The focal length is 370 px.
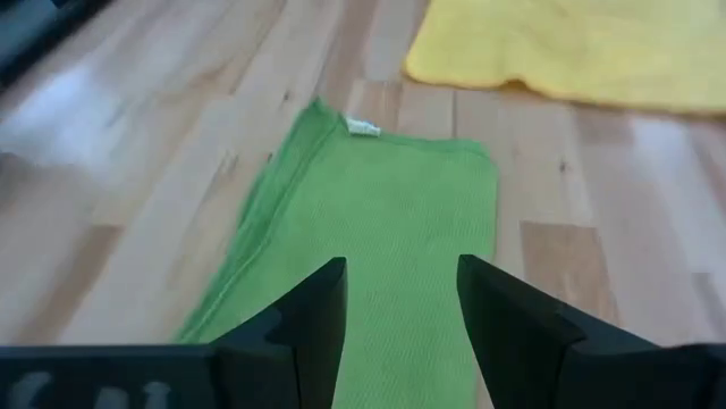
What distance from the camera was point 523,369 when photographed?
70 millimetres

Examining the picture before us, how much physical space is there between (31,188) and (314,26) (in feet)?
0.991

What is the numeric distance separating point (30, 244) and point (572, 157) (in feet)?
1.257

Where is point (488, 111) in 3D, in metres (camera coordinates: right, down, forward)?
(0.098, -0.077, 0.296)

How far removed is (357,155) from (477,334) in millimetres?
200

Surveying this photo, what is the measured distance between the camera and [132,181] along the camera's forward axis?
278 mm

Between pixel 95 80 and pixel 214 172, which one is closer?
pixel 214 172

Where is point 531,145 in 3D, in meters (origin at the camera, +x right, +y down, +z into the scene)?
(0.122, -0.046, 0.271)

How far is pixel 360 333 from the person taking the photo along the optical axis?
19.5cm

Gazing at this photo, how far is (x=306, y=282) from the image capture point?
86 millimetres

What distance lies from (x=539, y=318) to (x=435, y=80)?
29.0cm

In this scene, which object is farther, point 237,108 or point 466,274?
point 237,108

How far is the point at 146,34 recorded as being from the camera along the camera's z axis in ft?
1.387

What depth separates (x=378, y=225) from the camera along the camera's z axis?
0.776 feet

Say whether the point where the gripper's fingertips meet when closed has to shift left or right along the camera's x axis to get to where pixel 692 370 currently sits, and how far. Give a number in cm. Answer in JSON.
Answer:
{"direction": "right", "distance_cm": 2.3}

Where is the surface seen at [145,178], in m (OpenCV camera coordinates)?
(-0.169, -0.022, 0.279)

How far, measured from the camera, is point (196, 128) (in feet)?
1.016

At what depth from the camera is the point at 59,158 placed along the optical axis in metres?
0.300

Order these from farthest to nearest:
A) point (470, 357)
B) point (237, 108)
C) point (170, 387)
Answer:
point (237, 108) → point (470, 357) → point (170, 387)

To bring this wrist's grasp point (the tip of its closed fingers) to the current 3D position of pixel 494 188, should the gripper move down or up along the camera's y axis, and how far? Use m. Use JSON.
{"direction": "up", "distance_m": 0.032}

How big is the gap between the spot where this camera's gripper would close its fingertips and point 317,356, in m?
0.046

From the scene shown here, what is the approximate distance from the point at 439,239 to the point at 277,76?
8.98 inches

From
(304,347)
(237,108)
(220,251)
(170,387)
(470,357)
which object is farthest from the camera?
(237,108)

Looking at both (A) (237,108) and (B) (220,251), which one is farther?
(A) (237,108)

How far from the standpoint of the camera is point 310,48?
37.8 centimetres

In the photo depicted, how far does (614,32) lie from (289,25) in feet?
1.100

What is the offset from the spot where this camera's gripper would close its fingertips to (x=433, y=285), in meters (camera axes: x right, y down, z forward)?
(0.028, 0.025, 0.099)
